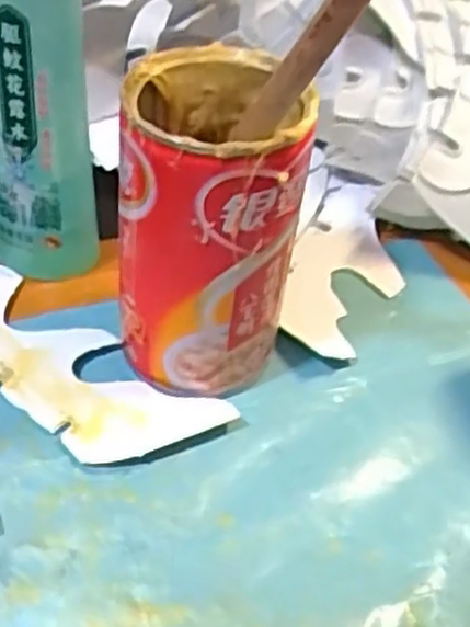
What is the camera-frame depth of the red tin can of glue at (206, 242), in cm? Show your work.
Edges: (221, 44), (210, 397)
Real size parallel to the image plane ≈ 13.0 cm
Size in pixels = √((221 - 210)² + (397 - 44)²) = 353 px
Focal length ≈ 860 px
Distance = focal length · real size / size in pixels = 860 · 13.0 / 353 = 31.7 cm
